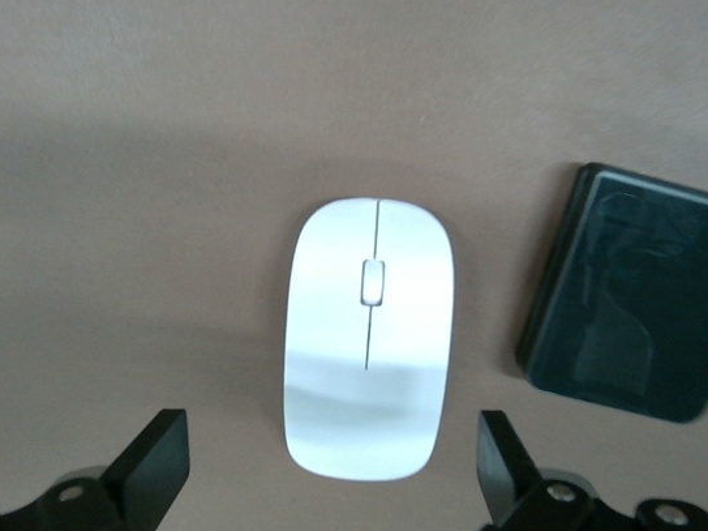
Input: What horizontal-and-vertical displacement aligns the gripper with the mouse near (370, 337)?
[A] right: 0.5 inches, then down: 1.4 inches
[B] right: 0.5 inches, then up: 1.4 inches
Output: B
